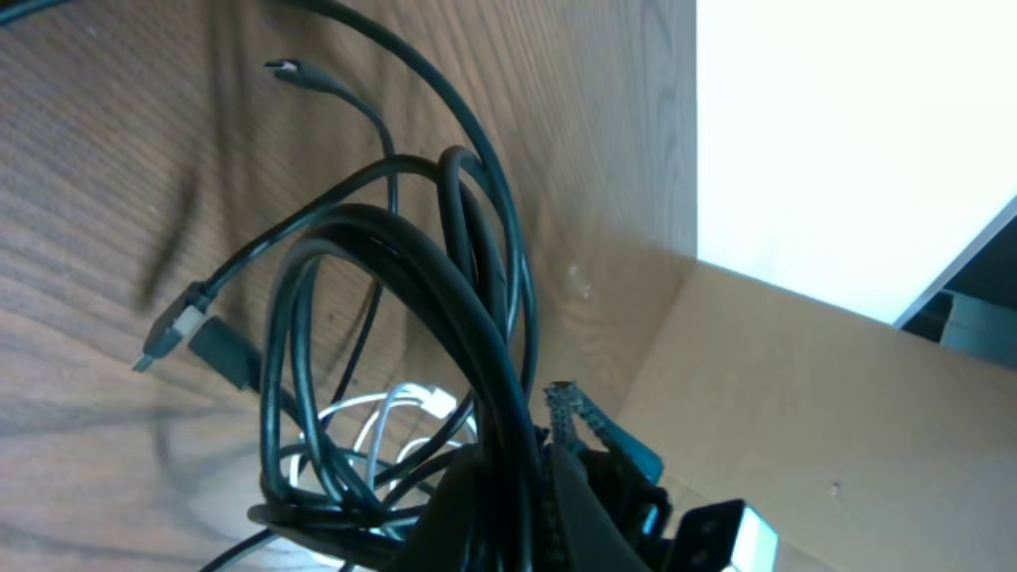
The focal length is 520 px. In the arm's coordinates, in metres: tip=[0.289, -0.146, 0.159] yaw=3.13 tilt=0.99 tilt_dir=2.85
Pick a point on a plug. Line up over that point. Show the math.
Plug: pixel (181, 316)
Going straight down, the gripper lands at: (89, 202)
Offset right in the picture ≈ 0.008 m
Offset up in the picture ≈ -0.056 m
Picture right, in the arm's axes = (cos(yaw), sin(yaw)) = (cos(3.13), sin(3.13)) = (-1.000, 0.012)
Picture up, in the arm's axes = (-sin(yaw), cos(yaw)) = (-0.012, -1.000)
Move = offset right × picture right + offset up × picture up = 0.008 × (-1.000, 0.012) + (-0.056) × (-0.012, -1.000) = (-0.007, 0.056) m
New position = tip + move = (0.289, -0.146) + (-0.007, 0.056) = (0.282, -0.090) m
Length of the move = √((-0.007)² + 0.056²) = 0.056 m
Lined up already (within 0.02 m)? 0.056 ≥ 0.02, so no
